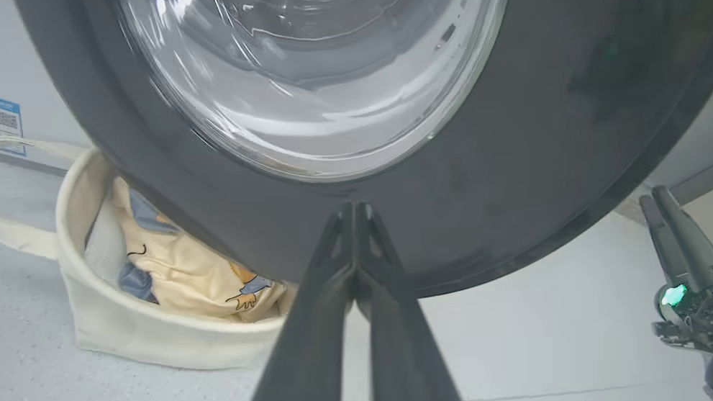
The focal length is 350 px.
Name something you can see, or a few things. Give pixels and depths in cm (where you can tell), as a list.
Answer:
- door (555, 139)
- cream canvas basket (146, 339)
- clothes (188, 268): 41.5 cm

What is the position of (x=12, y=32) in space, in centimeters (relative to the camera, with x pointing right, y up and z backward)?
(-35.3, 17.2, -34.6)

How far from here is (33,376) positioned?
433 millimetres

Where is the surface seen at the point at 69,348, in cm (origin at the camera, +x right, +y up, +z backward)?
(-36.8, -19.0, -46.7)

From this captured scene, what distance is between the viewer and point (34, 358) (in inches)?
17.48

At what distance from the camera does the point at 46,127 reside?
450 millimetres

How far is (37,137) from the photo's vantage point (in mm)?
465

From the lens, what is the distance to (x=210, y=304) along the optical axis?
1.354 feet

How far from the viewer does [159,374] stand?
0.501m

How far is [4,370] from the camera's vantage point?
1.387ft

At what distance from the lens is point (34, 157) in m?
0.496
